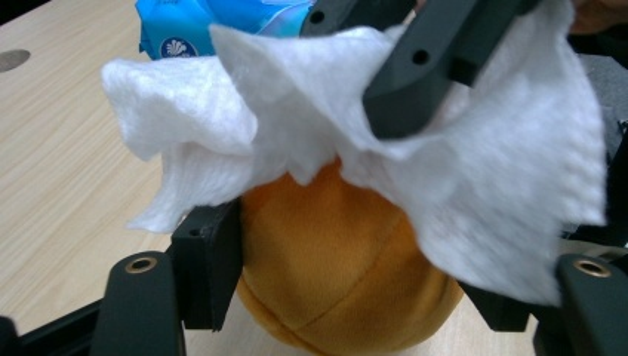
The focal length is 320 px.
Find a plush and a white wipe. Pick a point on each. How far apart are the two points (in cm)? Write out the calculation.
Plush: pixel (342, 289), depth ≈ 7.9 cm
White wipe: pixel (489, 146), depth ≈ 5.9 cm
Difference in the image plane ≈ 4.2 cm
Depth difference = 7.9 - 5.9 = 2.0 cm
Total distance = sqrt(difference in the image plane^2 + depth difference^2) = sqrt(4.2^2 + 2.0^2) = 4.7 cm
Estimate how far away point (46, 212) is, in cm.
21.4
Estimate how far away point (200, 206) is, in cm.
8.0
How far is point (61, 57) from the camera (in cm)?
34.6
